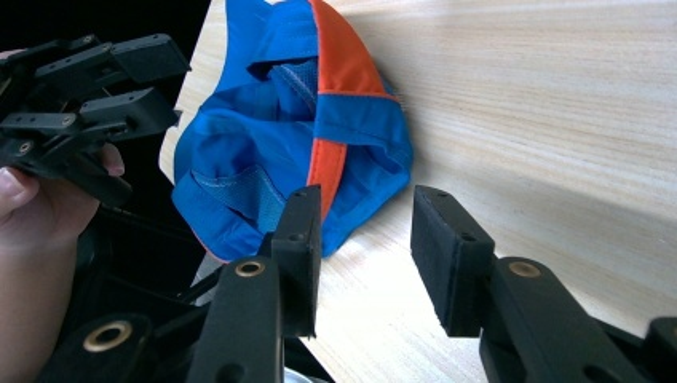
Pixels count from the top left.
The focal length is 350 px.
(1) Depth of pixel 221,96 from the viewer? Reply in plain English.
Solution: The range from the camera to pixel 221,96 is 20.6 cm.
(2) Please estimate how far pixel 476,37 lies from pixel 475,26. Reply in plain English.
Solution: Straight-line distance, pixel 476,37 to pixel 475,26: 0.6 cm.
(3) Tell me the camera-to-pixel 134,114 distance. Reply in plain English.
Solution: From where the picture was taken, pixel 134,114 is about 17.4 cm away.
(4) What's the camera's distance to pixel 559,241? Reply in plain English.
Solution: The depth of pixel 559,241 is 12.0 cm.
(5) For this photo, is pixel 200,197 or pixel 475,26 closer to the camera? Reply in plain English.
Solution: Of pixel 200,197 and pixel 475,26, the lower depth value goes to pixel 475,26.
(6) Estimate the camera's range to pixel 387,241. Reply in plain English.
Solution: In camera coordinates, pixel 387,241 has a depth of 17.0 cm.
